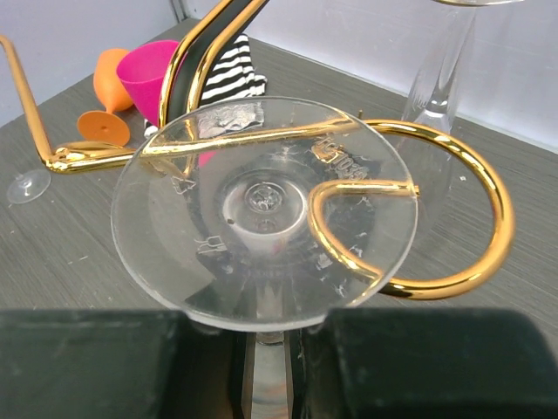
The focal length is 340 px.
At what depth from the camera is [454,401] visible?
0.095 feet

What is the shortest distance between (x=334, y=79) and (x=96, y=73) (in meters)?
0.406

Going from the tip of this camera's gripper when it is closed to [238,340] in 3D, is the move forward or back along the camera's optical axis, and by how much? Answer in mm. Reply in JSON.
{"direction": "back", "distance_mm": 76}

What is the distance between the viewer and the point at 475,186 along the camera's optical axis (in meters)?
0.424

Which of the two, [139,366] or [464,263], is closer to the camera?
[139,366]

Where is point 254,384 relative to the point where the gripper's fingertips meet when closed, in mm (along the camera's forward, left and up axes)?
(177, 17, -146)

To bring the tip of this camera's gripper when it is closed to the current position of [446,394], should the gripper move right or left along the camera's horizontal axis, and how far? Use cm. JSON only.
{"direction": "right", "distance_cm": 1.7}

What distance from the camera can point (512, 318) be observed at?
0.034 meters

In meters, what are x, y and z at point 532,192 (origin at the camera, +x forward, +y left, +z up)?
(0.409, -0.311, 0.025)

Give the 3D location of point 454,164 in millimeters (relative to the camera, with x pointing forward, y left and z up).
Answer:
(448, -237, 64)

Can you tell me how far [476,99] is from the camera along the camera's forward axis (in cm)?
49.1

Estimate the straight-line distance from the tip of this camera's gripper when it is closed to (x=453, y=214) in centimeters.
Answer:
33.5

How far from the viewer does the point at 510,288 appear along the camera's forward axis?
0.346 m

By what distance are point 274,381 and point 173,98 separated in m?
0.281

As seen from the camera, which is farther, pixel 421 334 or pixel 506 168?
pixel 506 168

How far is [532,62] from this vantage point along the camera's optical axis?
0.416 meters

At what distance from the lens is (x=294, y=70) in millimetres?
620

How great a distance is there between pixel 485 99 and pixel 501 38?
8.5 centimetres

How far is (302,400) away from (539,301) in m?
0.371

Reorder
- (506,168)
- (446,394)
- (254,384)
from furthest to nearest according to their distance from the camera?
(506,168)
(254,384)
(446,394)

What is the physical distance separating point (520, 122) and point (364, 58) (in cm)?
25.4

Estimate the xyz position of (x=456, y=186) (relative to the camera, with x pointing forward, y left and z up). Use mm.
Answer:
(428, -229, 34)

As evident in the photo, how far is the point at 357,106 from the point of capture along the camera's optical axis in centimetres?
53.9

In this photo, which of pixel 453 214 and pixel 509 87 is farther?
pixel 509 87

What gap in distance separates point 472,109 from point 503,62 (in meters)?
0.077

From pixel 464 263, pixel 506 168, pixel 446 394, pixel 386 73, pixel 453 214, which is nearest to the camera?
pixel 446 394

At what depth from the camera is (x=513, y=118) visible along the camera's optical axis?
47.5cm
